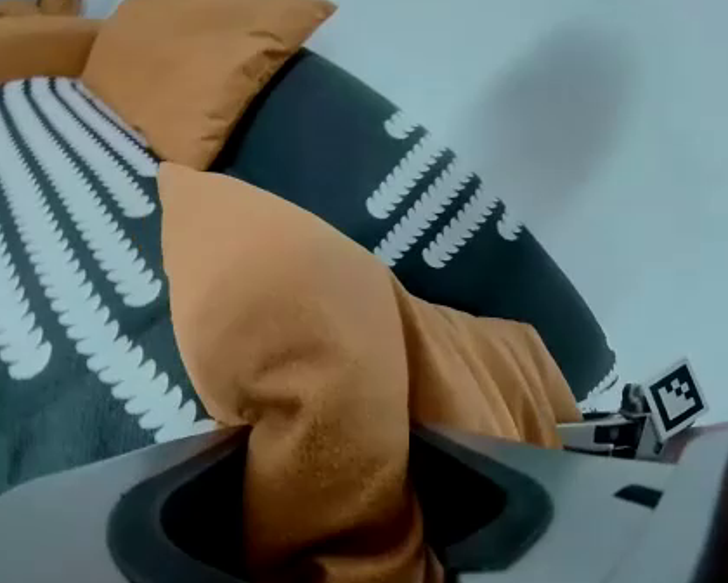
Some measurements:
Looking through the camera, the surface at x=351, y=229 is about 46.7 centimeters away.
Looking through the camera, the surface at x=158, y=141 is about 33.5 centimeters away.
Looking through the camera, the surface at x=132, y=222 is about 24.6 centimeters away.
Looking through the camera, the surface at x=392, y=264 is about 47.4 centimeters away.
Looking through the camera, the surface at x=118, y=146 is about 29.8 centimeters away.
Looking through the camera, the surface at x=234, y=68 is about 30.1 centimeters away.
